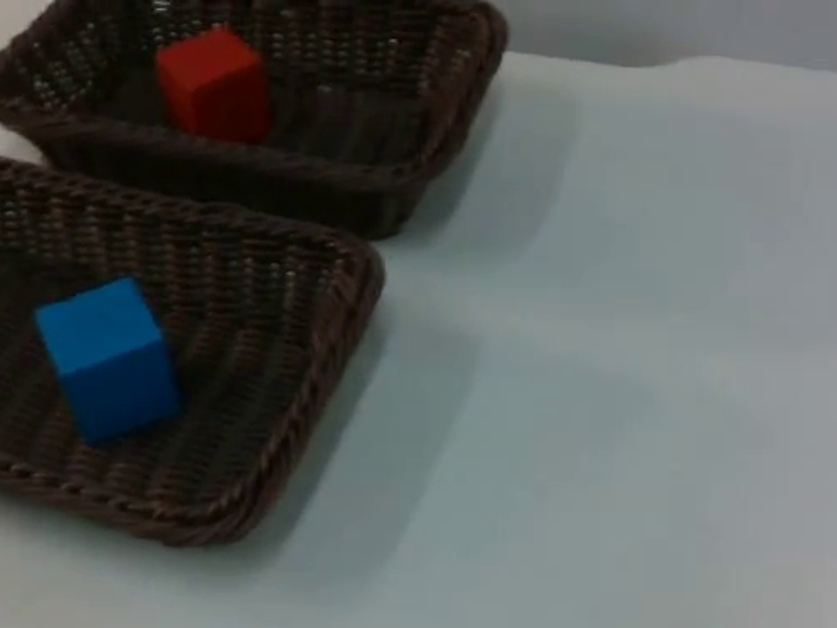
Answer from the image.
the red cube at (214,83) z-depth (centimeters): 60.2
the blue cube at (103,337) aperture needed (centimeters): 4.9
camera-to-blue cube at (103,337) distance (centimeters): 47.2
